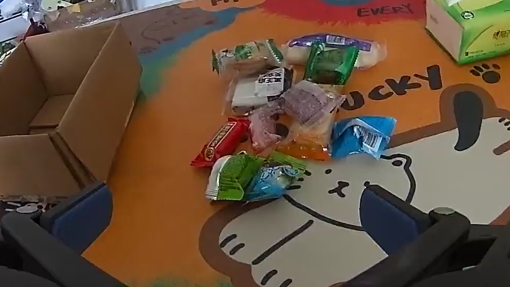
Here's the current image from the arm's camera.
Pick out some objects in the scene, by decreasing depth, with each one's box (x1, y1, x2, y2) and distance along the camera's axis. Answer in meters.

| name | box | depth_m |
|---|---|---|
| green snack packet | [304, 42, 359, 86] | 0.429 |
| red snack packet | [191, 118, 249, 167] | 0.377 |
| green snack packet | [266, 152, 307, 175] | 0.345 |
| blue snack packet | [330, 116, 396, 159] | 0.331 |
| green snack packet | [206, 152, 265, 201] | 0.326 |
| blue snack packet | [244, 152, 307, 202] | 0.325 |

